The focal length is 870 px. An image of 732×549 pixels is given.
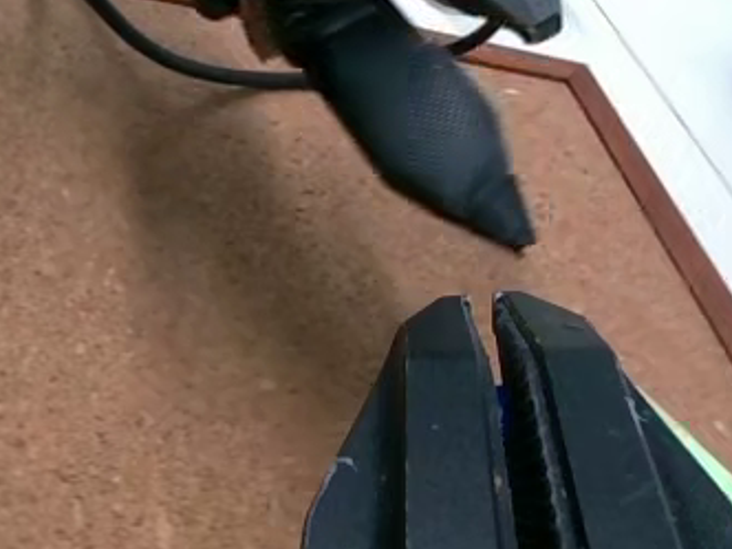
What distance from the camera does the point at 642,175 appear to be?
350 millimetres

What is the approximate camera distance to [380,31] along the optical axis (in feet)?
0.624

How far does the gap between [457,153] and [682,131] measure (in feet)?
0.959

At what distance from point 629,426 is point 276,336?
0.534ft

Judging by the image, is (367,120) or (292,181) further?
(292,181)

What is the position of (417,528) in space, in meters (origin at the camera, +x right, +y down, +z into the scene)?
(0.004, 0.018, 0.063)

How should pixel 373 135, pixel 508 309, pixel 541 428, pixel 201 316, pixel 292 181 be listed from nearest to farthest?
pixel 541 428 < pixel 508 309 < pixel 373 135 < pixel 201 316 < pixel 292 181

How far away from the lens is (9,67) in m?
0.269

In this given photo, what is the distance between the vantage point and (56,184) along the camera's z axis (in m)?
0.240

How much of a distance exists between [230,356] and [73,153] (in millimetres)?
82

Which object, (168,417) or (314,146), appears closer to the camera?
(168,417)

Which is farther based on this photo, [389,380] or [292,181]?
[292,181]

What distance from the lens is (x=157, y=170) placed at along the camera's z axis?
0.258 metres

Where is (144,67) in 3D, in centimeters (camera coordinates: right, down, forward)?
(-7.5, -7.1, 29.4)

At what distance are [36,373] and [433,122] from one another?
10.4cm

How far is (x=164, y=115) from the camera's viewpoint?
27.8 centimetres

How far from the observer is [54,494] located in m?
0.178

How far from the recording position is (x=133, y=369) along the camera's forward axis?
0.674ft

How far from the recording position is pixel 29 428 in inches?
7.33

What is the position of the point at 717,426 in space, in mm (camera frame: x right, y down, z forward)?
(107, 46, 260)

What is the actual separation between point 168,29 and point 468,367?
275mm

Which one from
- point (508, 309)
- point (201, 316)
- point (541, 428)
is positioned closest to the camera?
point (541, 428)

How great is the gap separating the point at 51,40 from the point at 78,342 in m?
0.129
